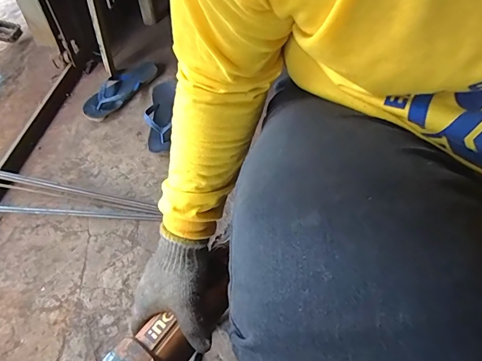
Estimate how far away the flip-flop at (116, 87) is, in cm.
94.6
